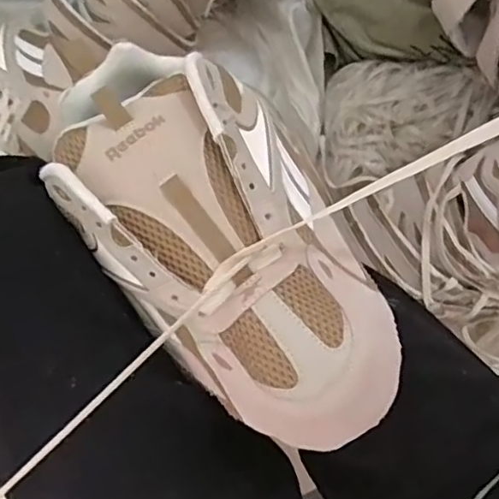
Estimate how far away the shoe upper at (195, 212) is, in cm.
31.1
